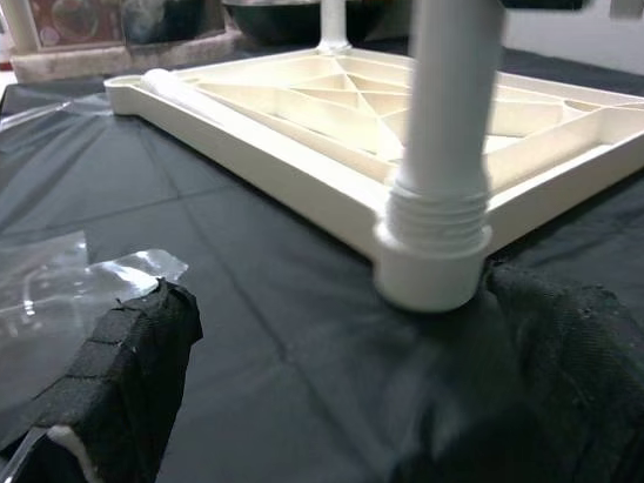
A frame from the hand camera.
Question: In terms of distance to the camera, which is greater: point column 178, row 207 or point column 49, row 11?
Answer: Point column 49, row 11 sits farther back.

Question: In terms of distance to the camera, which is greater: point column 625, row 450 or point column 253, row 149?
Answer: Point column 253, row 149 sits farther back.

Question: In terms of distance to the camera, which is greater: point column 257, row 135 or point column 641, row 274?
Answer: Point column 257, row 135 sits farther back.

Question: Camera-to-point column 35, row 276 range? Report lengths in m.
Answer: 0.274 m, roughly.

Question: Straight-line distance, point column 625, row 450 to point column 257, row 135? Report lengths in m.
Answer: Roughly 0.351 m in a straight line.

